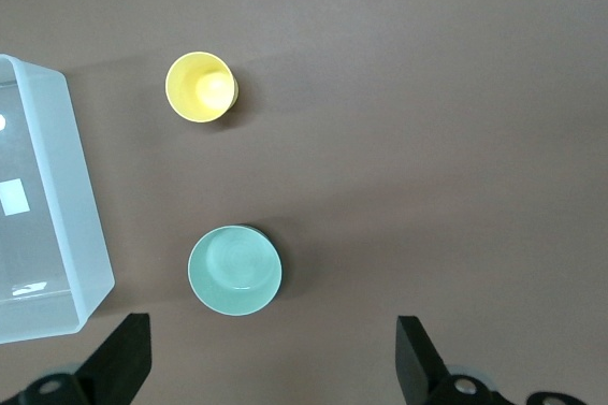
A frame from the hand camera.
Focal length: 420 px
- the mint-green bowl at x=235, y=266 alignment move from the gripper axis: 82 mm left, 114 mm down
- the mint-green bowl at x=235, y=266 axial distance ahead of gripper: 400 mm
